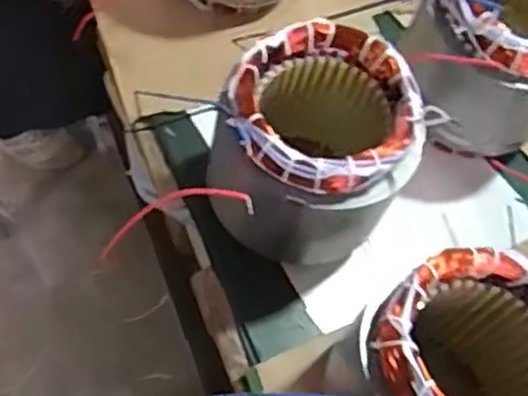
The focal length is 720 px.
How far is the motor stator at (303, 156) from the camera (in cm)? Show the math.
Endpoints: (315, 18), (315, 266)
Real size ≈ 20.1 cm
Size in pixels = 266 - 18 = 248 px
Depth = focal length * real size / size in pixels = 720 * 20.1 / 248 = 58.4 cm
